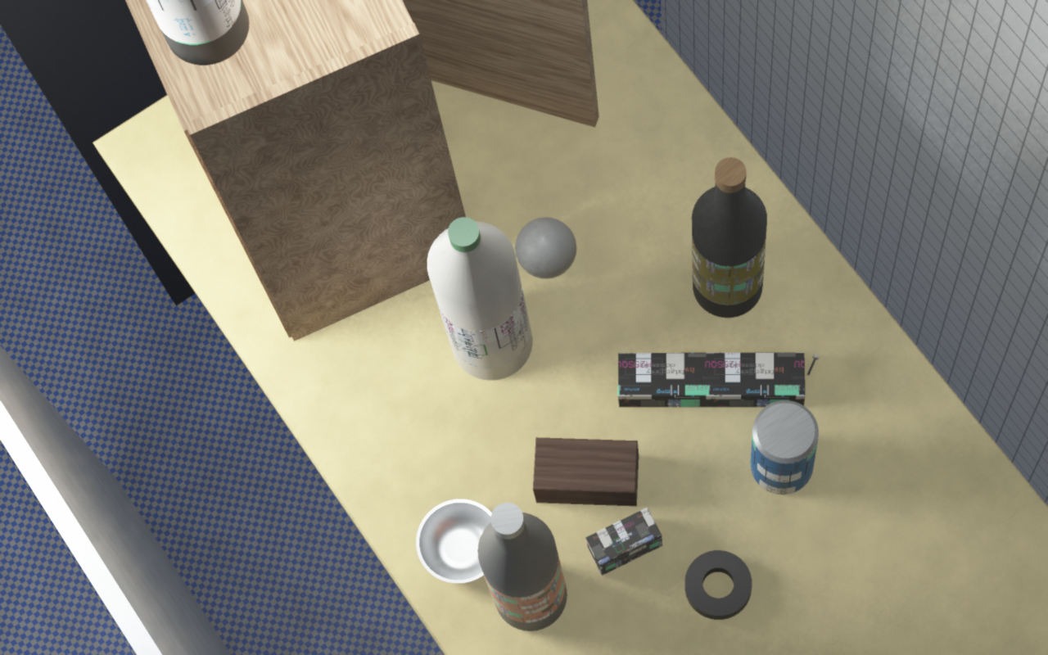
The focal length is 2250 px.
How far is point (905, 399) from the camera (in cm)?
237.8
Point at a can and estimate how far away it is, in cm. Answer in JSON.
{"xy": [783, 447], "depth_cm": 224.3}
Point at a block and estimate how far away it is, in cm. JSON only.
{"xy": [585, 472], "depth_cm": 232.1}
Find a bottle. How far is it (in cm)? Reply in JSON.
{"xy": [729, 243], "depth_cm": 224.1}
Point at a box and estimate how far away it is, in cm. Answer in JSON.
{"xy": [710, 379], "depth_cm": 236.1}
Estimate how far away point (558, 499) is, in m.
2.349
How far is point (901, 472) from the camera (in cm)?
235.1
